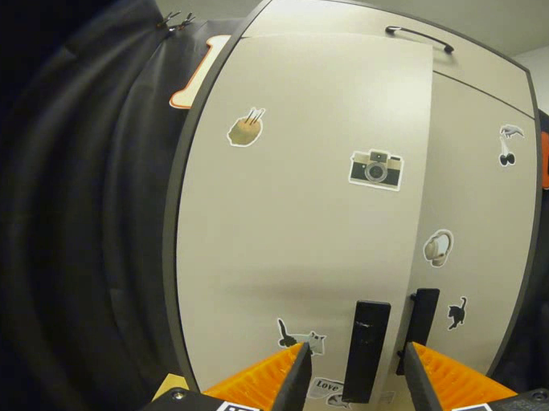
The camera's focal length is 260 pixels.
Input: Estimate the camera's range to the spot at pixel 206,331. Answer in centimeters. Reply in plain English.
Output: The camera is separated from the spot at pixel 206,331 by 25.3 centimeters.
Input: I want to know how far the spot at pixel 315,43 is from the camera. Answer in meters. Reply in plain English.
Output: The spot at pixel 315,43 has a depth from the camera of 0.236 meters.
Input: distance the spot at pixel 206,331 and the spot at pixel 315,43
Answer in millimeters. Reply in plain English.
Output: Going straight from the spot at pixel 206,331 to the spot at pixel 315,43 covers 376 millimeters.
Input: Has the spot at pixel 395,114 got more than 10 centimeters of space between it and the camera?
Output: yes
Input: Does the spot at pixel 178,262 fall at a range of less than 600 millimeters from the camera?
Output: yes
